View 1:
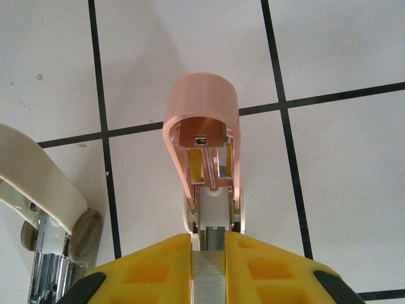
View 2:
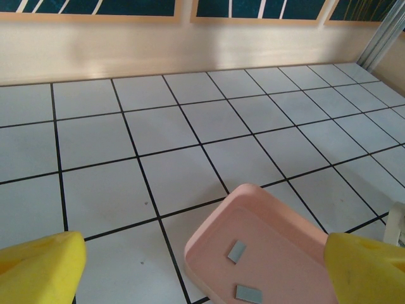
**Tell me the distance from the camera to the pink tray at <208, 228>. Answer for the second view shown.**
285 millimeters

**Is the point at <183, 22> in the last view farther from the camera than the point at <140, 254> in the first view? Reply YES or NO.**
YES

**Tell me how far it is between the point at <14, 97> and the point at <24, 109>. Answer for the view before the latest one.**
10 millimeters

